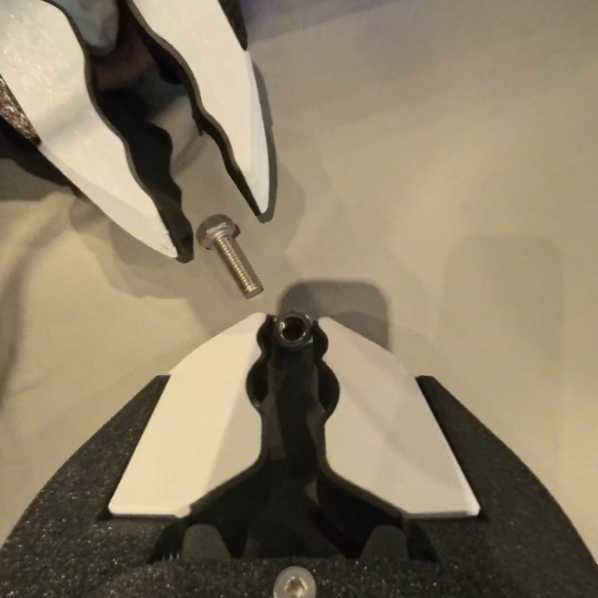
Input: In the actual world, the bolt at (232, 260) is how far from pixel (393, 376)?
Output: 9.2cm
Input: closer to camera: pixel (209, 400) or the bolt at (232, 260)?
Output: Pixel (209, 400)
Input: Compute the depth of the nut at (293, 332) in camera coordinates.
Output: 14.7cm
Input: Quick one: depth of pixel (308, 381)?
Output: 14.3cm
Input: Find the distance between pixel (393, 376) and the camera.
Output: 9.2cm
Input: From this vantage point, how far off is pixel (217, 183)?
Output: 18.5cm
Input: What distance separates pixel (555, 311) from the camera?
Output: 16.0cm
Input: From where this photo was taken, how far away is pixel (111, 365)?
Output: 14.4cm
